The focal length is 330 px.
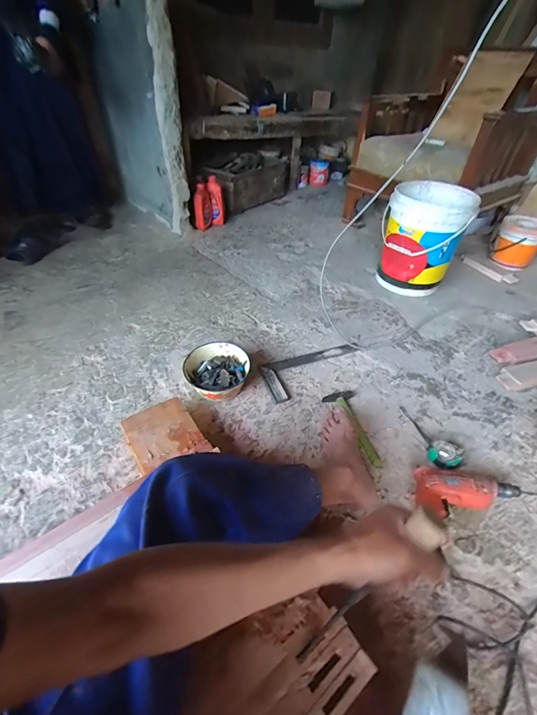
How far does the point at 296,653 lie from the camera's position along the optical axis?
0.459m

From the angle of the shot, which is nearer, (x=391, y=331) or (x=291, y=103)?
(x=391, y=331)

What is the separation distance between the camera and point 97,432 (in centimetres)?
85.5

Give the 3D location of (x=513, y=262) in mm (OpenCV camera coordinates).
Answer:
(1142, -445, 1558)

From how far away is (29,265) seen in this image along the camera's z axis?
139.1 centimetres

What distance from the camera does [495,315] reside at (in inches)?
51.94

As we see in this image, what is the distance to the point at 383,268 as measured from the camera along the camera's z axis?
1397mm

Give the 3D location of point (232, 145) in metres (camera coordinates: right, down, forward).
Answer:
(-0.218, -1.276, 2.016)

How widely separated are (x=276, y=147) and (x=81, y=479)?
249.1 centimetres

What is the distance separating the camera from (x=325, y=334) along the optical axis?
3.884ft

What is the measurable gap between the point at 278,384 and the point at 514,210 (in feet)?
5.901

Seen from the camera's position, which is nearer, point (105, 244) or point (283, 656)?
point (283, 656)

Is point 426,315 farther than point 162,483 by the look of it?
Yes

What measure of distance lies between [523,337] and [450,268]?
0.523 m

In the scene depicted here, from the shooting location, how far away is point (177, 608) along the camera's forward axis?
0.994 ft

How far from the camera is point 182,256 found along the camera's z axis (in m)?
1.588

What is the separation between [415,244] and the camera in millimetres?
1281

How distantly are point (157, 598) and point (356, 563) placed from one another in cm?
19.9

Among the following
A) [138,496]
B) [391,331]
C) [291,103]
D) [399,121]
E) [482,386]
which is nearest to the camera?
[138,496]

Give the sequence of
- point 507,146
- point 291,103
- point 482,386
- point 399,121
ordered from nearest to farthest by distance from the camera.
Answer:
point 482,386
point 507,146
point 399,121
point 291,103

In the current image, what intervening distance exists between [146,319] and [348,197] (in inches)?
51.85

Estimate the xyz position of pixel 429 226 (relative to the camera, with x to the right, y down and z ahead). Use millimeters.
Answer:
(588, -478, 1222)

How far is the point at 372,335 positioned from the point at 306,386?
1.156ft
